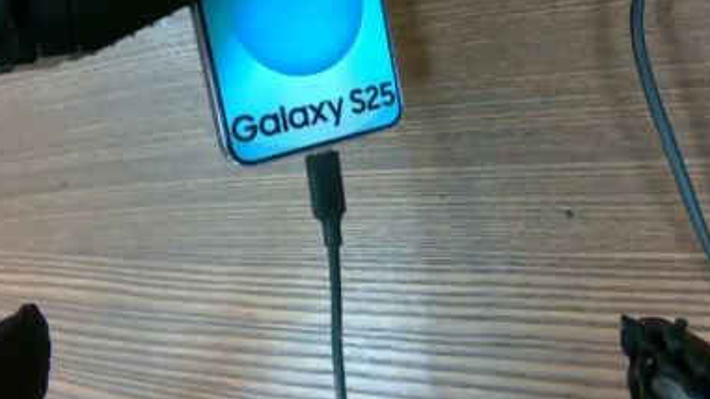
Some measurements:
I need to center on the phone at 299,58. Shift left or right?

I'd say left.

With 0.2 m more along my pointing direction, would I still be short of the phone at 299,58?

Nope.

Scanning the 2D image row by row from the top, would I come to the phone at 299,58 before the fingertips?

Yep.

